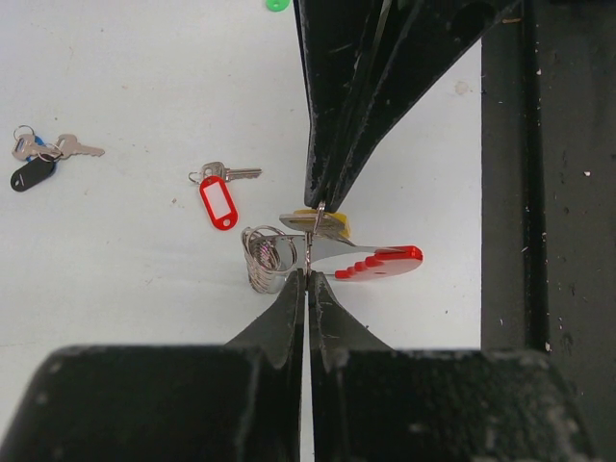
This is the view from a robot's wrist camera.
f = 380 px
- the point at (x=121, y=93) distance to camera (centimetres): 36
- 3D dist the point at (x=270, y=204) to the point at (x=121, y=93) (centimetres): 19
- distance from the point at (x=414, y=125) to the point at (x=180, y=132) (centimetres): 20
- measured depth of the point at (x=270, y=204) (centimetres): 31
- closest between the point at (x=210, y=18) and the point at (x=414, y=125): point at (x=414, y=125)
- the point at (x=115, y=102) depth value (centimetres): 35
